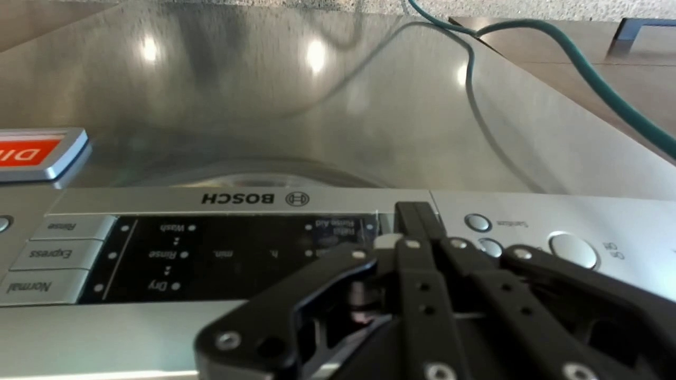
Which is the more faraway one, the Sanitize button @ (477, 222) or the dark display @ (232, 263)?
The Sanitize button
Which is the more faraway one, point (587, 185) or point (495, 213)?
Point (587, 185)
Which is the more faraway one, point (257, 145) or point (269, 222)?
Point (257, 145)
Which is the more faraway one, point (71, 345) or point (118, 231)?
Point (118, 231)
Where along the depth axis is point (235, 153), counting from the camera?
26.3 centimeters
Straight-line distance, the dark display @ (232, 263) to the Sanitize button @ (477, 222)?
11.6 centimeters
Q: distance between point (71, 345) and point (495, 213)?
18.6 centimeters
